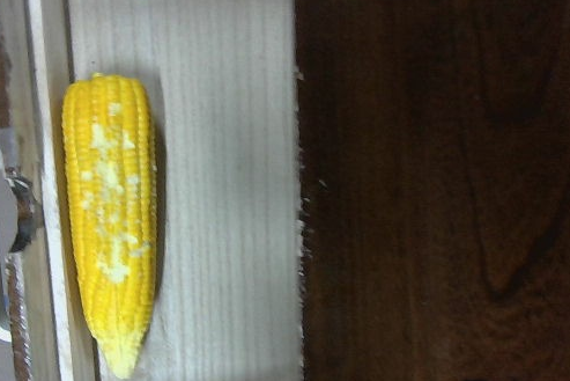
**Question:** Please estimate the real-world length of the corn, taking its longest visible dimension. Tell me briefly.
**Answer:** 0.180 metres.

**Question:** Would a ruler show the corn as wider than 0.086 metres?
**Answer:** no

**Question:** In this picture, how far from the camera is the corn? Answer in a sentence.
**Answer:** It's 0.292 metres away.

